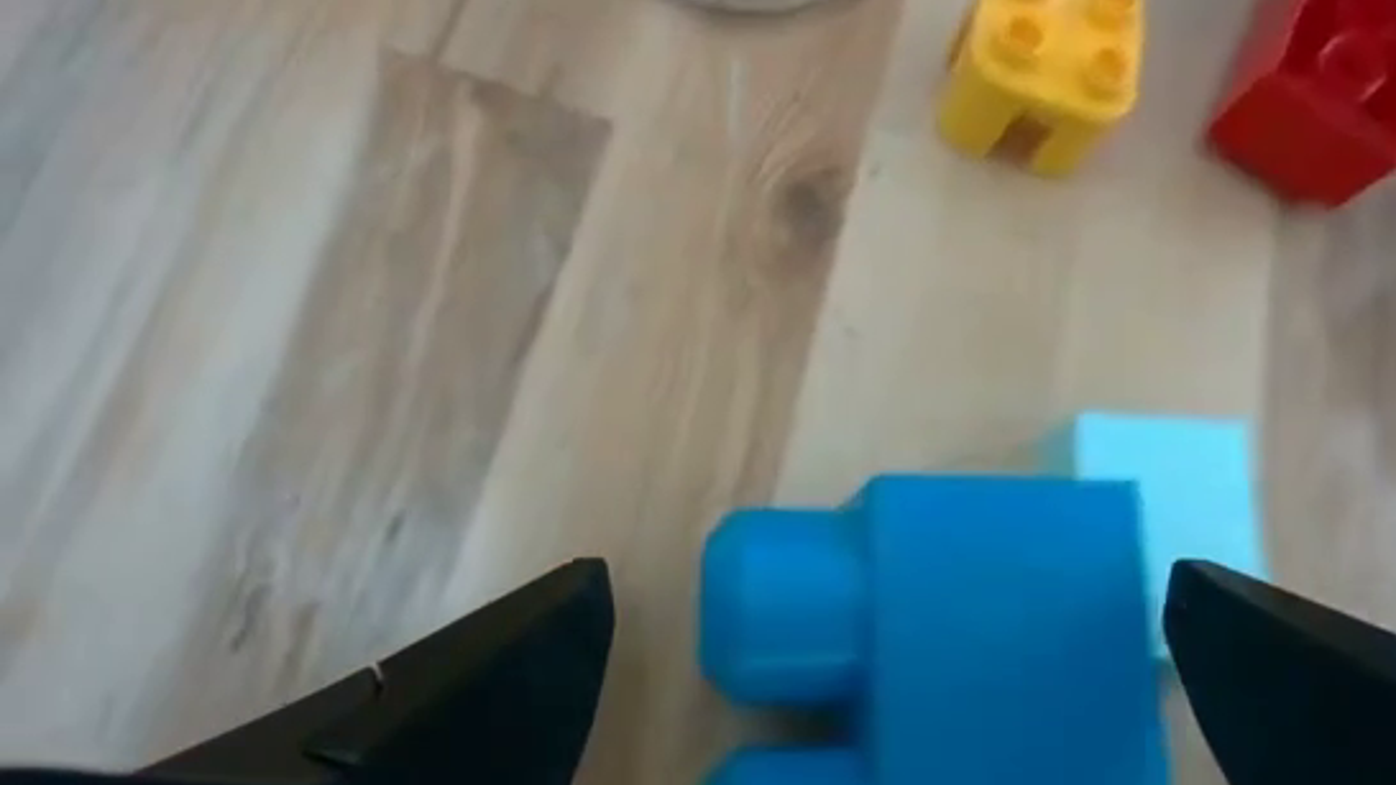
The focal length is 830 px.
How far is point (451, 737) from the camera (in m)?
0.07
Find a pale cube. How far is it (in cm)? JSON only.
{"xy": [1174, 497], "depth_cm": 13.3}
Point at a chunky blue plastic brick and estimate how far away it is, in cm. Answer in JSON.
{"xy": [960, 668], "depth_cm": 10.4}
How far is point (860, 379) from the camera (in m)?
0.14
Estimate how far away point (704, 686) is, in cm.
12.6
